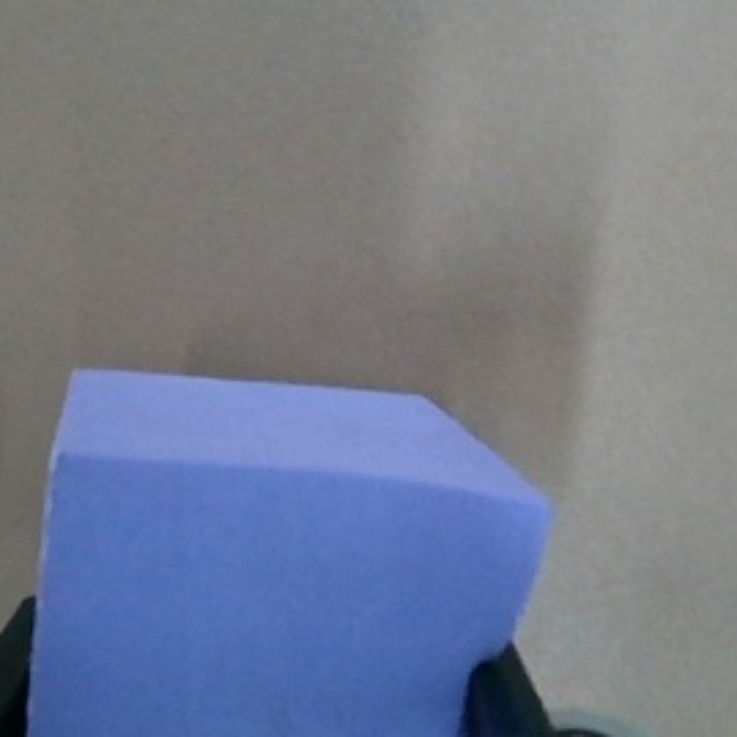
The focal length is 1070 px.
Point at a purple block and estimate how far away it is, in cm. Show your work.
Location: (283, 576)
Endpoints: (37, 650), (463, 682)
Span in pixels = √((463 - 37)² + (682 - 650)²) = 427 px
Actual span ≈ 5.0 cm
Distance = focal length × actual span / span in pixels = 1070 × 5.0 / 427 = 12.5 cm
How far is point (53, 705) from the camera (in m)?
0.12
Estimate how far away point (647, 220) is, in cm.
18.6
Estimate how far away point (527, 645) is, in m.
0.19
